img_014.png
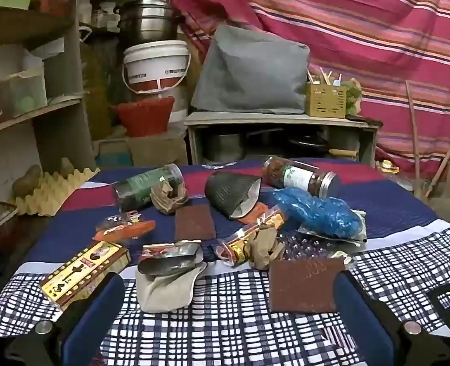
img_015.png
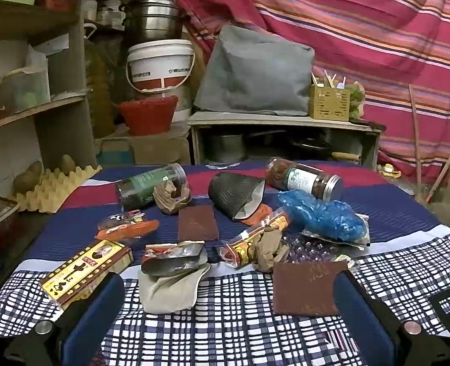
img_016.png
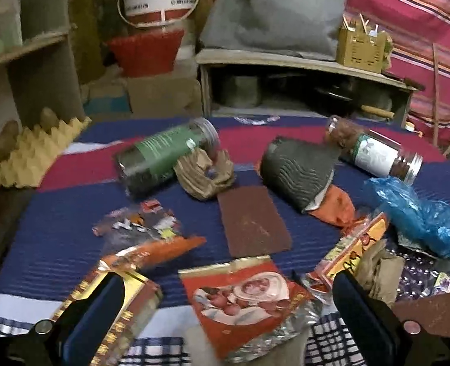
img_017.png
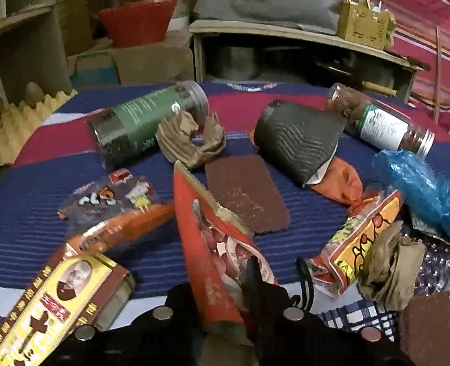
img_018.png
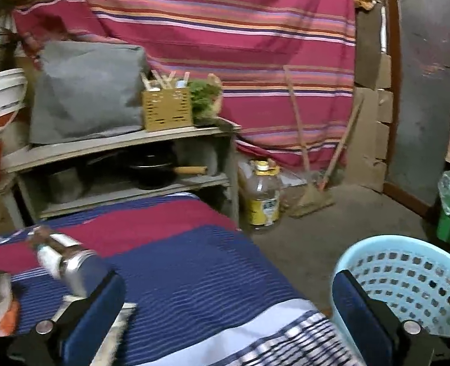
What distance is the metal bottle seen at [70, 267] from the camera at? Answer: 9.1 inches.
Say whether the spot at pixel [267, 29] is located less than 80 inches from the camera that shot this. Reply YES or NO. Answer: YES.
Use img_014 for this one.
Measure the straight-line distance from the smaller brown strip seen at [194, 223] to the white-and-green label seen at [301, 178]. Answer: 7.9 inches.
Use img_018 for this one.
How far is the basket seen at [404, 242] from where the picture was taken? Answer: 12.1 inches.
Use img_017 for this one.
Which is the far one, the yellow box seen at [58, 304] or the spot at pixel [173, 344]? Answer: The yellow box seen at [58, 304].
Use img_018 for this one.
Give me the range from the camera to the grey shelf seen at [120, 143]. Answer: 27.4 inches.
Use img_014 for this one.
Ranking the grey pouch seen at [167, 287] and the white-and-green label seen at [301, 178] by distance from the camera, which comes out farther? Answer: The white-and-green label.
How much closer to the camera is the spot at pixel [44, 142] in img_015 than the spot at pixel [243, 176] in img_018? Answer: 16.9 inches.
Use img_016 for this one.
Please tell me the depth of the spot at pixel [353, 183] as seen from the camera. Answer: 12.0 inches.
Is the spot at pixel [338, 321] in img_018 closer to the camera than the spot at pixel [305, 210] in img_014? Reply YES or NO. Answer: YES.
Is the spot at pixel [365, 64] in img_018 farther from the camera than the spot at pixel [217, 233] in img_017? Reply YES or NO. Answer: YES.
